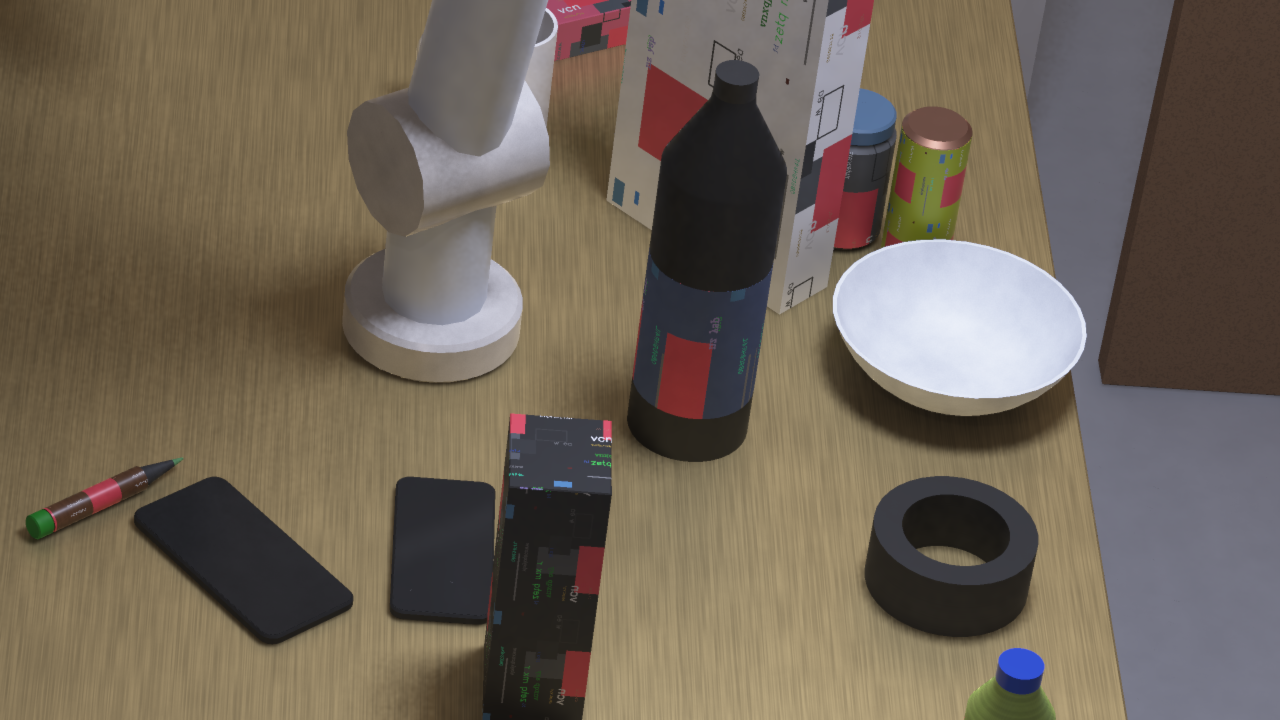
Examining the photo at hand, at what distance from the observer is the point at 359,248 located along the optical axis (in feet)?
11.409

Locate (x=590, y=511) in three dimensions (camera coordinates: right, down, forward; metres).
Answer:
(-0.032, 0.097, 2.973)

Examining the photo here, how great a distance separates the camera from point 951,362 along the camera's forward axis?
3.438 m

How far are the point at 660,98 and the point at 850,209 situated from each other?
172 millimetres

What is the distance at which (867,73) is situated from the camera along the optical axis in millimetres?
3729

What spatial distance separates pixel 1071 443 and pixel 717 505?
281mm

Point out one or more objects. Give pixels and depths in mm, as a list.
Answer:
- box (547, 567): 3003 mm

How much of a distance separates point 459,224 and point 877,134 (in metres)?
0.357

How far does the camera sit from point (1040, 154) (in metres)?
5.208

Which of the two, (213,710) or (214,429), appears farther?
(214,429)

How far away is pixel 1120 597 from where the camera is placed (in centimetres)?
462.3

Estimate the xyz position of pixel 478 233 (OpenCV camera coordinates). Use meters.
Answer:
(-0.116, -0.091, 3.321)

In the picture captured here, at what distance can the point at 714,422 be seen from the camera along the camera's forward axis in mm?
3302

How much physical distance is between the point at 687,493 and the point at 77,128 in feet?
1.974

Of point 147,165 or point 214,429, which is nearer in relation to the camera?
point 214,429

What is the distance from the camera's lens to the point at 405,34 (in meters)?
3.704

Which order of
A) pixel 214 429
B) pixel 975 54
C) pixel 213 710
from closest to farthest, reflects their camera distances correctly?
pixel 213 710, pixel 214 429, pixel 975 54

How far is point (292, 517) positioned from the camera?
3.228m
